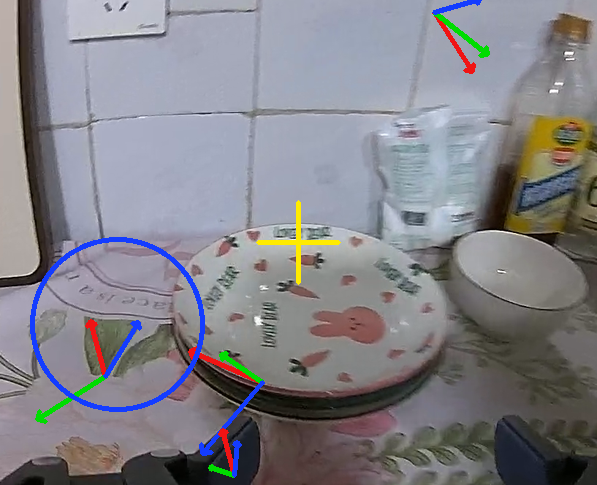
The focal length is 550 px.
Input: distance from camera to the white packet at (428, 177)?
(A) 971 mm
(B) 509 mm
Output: B
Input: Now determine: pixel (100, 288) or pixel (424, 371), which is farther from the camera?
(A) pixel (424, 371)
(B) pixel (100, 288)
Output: B
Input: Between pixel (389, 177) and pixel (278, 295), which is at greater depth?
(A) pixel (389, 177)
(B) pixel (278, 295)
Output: A
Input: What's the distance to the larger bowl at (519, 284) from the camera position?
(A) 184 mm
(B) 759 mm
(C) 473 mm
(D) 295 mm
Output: C
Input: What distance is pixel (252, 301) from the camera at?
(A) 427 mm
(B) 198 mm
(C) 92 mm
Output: A
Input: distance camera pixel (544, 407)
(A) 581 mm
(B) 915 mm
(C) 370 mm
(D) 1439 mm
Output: C
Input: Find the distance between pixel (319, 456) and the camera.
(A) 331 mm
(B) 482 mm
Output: A
